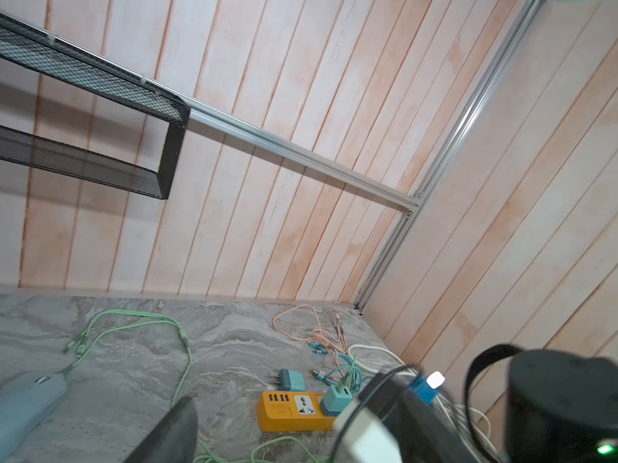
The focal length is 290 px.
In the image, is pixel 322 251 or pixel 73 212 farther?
pixel 322 251

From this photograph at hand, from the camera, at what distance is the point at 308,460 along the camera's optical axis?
1.447 ft

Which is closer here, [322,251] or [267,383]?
[267,383]

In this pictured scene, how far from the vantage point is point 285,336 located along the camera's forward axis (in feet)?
2.173

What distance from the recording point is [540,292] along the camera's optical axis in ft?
2.202

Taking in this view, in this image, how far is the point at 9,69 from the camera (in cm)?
37.7

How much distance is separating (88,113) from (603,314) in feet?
3.265

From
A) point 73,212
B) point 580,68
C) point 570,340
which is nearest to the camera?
point 73,212

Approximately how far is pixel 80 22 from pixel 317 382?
0.682 metres

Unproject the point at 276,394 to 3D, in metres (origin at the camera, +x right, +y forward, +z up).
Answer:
(-0.056, 0.481, -0.260)

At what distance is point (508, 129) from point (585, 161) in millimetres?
178

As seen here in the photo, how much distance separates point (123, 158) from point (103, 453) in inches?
16.18

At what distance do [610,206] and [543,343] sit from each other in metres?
0.299

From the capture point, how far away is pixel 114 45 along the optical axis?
0.424 m

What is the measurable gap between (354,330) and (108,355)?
58.9 cm

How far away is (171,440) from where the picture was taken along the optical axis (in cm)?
7.0

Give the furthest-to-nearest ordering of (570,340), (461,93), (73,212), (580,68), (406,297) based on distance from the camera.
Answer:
(406,297)
(461,93)
(580,68)
(570,340)
(73,212)

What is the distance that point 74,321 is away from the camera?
0.461 m

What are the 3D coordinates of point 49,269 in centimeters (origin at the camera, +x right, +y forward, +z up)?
(-46.8, 49.8, -6.4)

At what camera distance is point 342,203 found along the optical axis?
31.33 inches

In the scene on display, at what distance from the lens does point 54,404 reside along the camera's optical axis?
342 millimetres

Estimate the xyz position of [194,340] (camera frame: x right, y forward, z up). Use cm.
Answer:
(-22.0, 54.0, -19.6)
